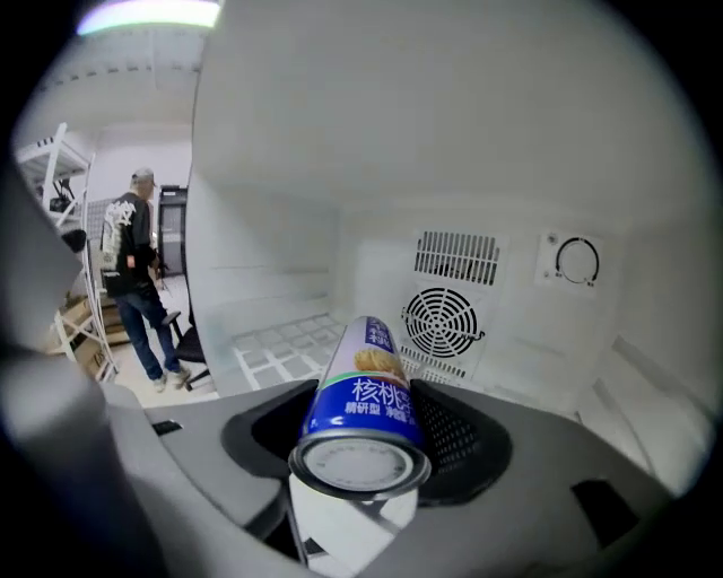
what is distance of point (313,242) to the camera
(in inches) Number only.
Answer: 9.1
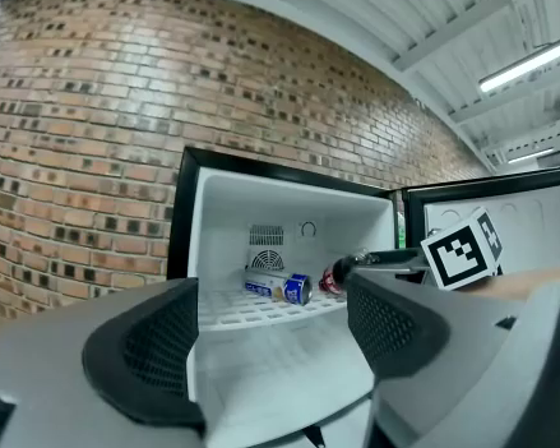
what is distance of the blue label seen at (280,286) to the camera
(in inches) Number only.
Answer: 14.1
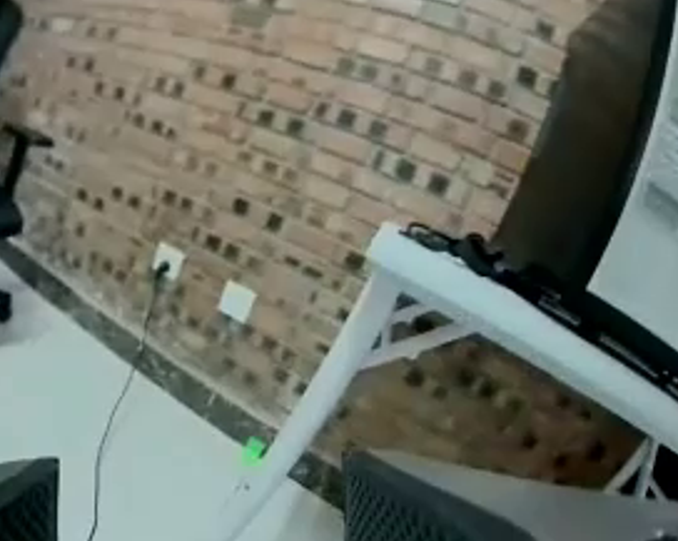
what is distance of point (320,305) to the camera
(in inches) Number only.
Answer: 38.5
